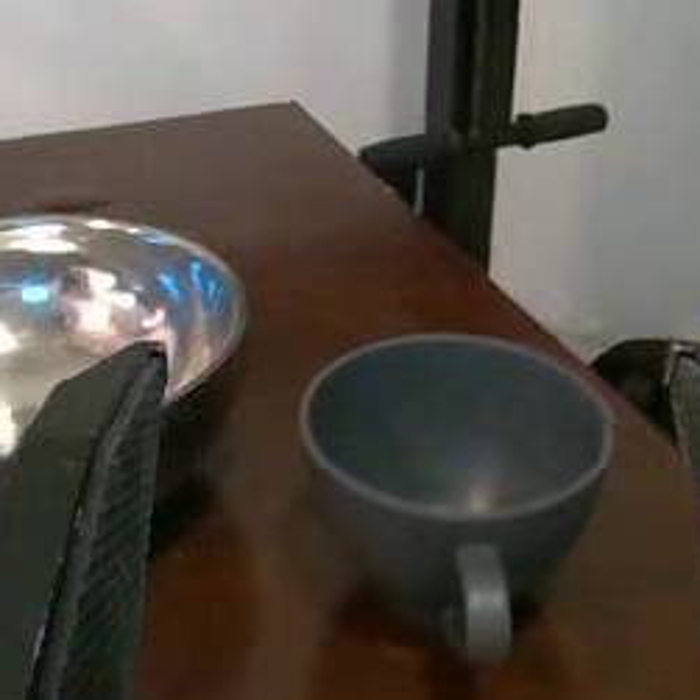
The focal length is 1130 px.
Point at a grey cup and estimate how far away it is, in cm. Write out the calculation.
Location: (458, 469)
Endpoints: (311, 385), (569, 546)
Size in pixels = sqrt((569 - 311)^2 + (546 - 385)^2) = 304 px
Actual size ≈ 8.9 cm
Depth = focal length * actual size / size in pixels = 1130 * 8.9 / 304 = 33.1 cm
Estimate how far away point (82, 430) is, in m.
0.09
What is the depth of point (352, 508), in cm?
32.1
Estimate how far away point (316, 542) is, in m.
0.37
